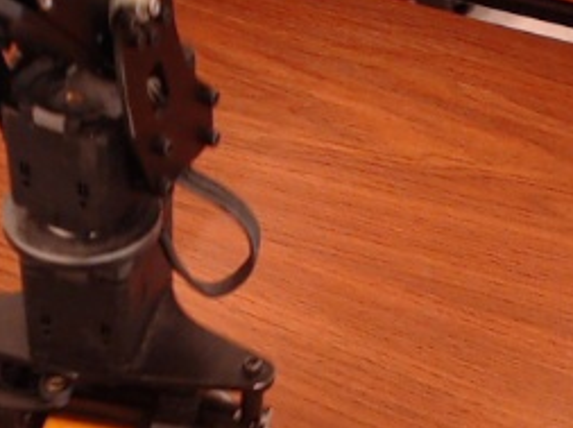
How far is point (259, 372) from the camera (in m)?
0.38
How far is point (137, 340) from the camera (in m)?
0.37
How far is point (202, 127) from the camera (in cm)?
34.9
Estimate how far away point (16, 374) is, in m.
0.39
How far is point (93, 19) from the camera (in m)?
0.28
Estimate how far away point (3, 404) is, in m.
0.38
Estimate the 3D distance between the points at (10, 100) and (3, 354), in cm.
8.1
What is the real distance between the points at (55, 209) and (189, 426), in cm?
7.5
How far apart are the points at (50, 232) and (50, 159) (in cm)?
2.1
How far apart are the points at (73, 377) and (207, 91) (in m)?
0.09
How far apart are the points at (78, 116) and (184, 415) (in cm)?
9.6
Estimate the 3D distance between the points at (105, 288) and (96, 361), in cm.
2.6
